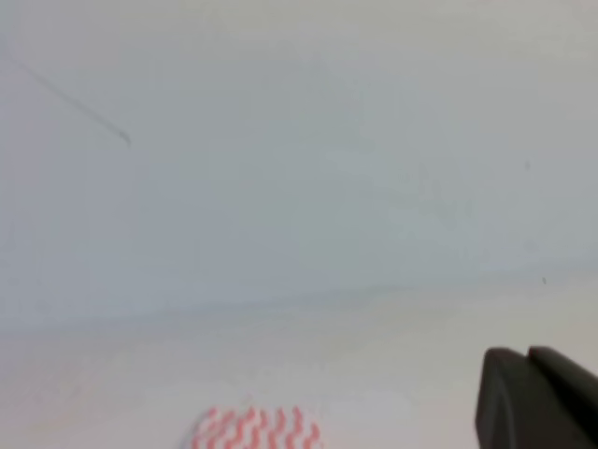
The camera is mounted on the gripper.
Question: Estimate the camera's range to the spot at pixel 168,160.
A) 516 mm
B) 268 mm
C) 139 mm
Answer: A

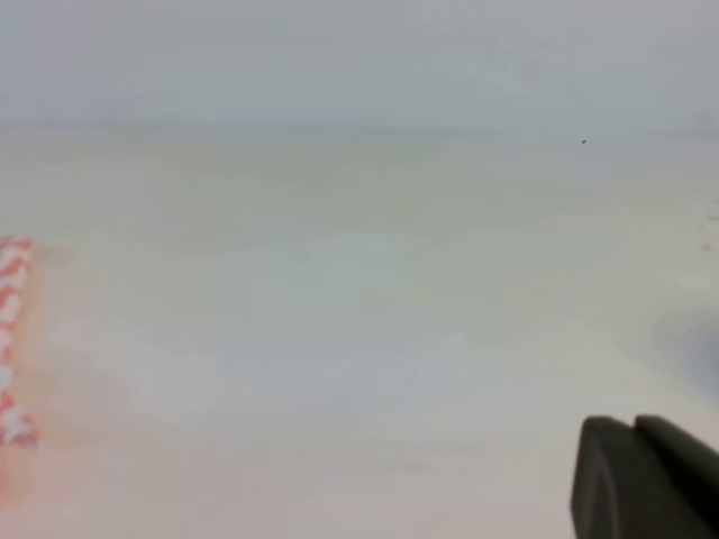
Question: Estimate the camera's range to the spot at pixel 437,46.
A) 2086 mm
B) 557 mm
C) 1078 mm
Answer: B

